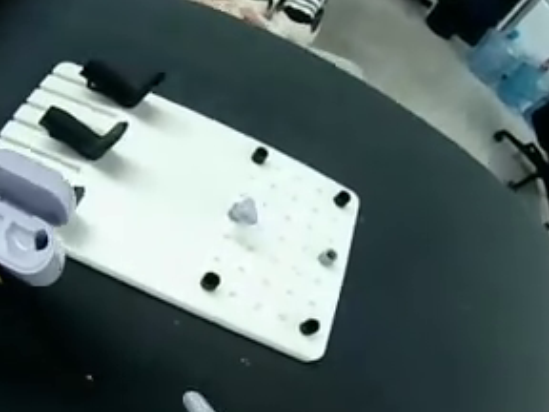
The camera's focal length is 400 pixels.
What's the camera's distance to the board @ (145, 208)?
The camera sees the board @ (145, 208) at a depth of 28.1 cm.
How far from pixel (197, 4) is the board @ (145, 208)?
In the real scene, the board @ (145, 208) and pixel (197, 4) are separated by 29.6 cm, point to point.
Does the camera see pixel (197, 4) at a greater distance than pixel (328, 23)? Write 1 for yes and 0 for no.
0
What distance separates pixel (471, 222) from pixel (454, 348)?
From pixel (471, 222) to pixel (454, 348) it is 16.1 cm.
